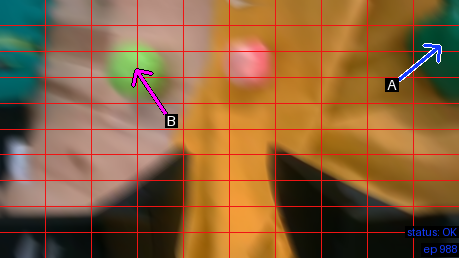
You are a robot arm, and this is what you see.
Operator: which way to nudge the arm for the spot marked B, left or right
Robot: Left.
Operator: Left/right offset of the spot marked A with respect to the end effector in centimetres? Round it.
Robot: 11 cm to the right.
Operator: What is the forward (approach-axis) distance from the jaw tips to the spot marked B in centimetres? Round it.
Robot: 12 cm.
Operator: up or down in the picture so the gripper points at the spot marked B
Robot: Up.
